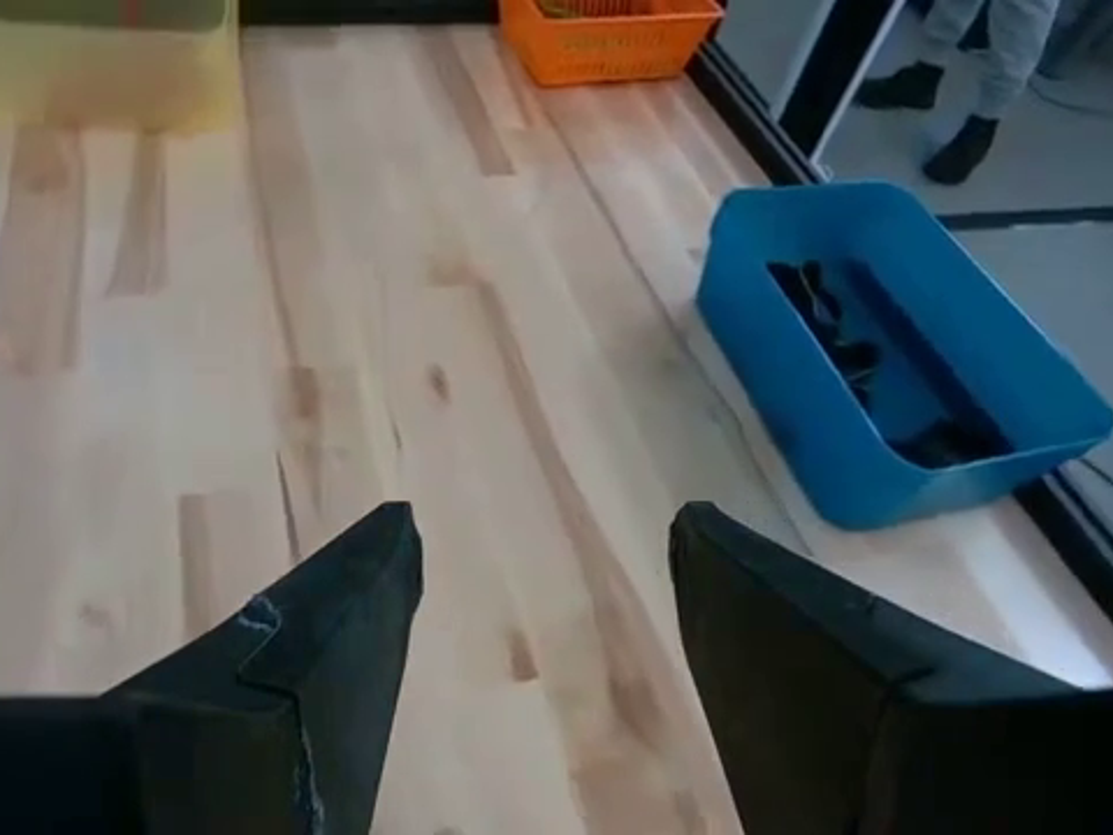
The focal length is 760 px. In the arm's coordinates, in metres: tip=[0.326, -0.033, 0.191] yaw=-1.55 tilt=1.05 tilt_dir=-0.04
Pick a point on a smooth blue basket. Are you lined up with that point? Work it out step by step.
Smooth blue basket: pixel (856, 221)
Spot straight below the gripper: (455, 826)
Gap right in the picture ≈ 0.226 m
Gap up in the picture ≈ 0.314 m
Picture right, in the arm's axes = (cos(yaw), sin(yaw)) = (cos(-1.55), sin(-1.55)) = (0.021, -1.000)
Picture up, in the arm's axes = (-sin(yaw), cos(yaw)) = (1.000, 0.021)
Move = gap right × picture right + gap up × picture up = 0.226 × (0.021, -1.000) + 0.314 × (1.000, 0.021) = (0.319, -0.219) m
New position = tip + move = (0.326, -0.033) + (0.319, -0.219) = (0.645, -0.252) m
Distance to move = √(0.319² + (-0.219)²) = 0.387 m
Lined up (within 0.02 m)? 0.387 ≥ 0.02, so no
